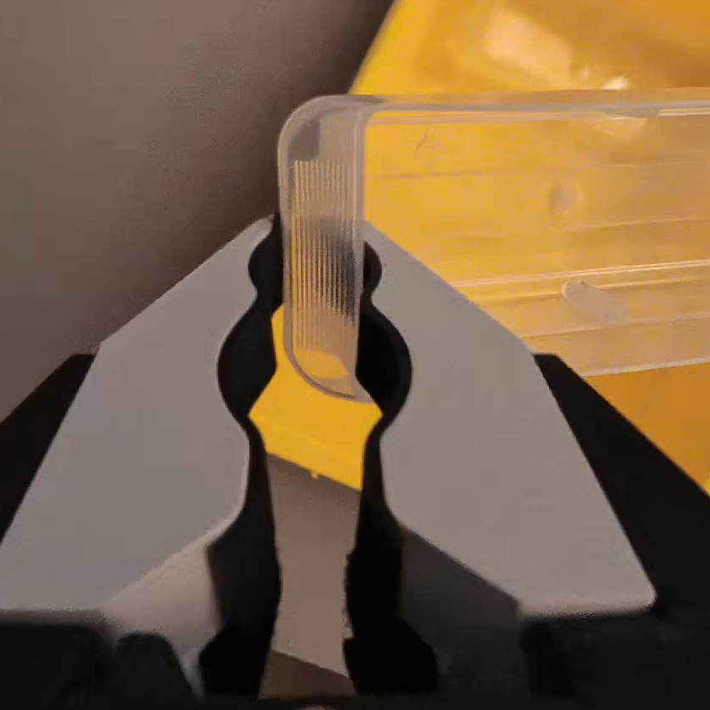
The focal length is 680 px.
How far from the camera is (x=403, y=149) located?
0.492 feet

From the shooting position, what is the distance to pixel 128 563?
6.9 cm

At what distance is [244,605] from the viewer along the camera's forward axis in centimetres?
7.8

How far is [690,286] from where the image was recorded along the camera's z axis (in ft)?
0.581

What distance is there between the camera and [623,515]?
76 mm

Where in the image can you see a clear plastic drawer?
(655,223)

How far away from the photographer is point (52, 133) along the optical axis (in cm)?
31.1

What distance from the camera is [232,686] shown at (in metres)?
0.400

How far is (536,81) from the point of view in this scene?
34.9 cm
